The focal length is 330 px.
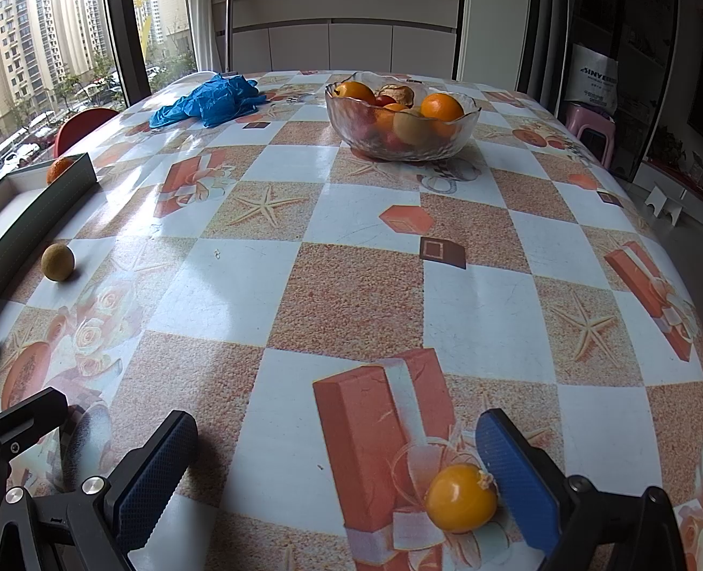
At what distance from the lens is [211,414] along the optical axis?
10.7cm

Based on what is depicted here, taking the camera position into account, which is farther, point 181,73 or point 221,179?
point 181,73

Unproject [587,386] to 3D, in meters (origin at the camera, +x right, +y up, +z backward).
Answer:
(0.108, -0.042, -0.117)

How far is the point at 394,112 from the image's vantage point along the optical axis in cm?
19.3

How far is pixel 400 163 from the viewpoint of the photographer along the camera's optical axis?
0.241 meters

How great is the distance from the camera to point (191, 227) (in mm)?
184

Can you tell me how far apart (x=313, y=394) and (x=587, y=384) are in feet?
0.401

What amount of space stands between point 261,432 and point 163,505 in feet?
0.146

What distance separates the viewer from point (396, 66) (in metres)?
1.276

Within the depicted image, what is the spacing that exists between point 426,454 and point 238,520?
68 millimetres

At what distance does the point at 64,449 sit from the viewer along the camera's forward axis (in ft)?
0.288

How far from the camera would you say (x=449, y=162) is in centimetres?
25.0

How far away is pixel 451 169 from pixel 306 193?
11.6 centimetres

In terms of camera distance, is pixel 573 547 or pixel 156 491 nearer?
pixel 573 547

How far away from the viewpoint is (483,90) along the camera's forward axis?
465mm

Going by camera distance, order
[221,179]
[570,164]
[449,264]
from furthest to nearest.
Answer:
[570,164] > [221,179] > [449,264]

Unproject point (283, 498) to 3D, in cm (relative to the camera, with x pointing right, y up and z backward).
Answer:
(-2.1, -6.8, -8.9)

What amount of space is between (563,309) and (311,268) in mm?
132

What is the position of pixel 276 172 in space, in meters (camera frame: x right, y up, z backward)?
(-0.054, 0.084, -0.229)

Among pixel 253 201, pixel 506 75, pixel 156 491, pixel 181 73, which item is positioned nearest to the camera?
pixel 156 491

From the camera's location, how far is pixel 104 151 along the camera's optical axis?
31.0 cm

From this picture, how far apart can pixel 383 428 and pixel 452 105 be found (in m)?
0.216

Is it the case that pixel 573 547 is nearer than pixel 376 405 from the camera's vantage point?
Yes
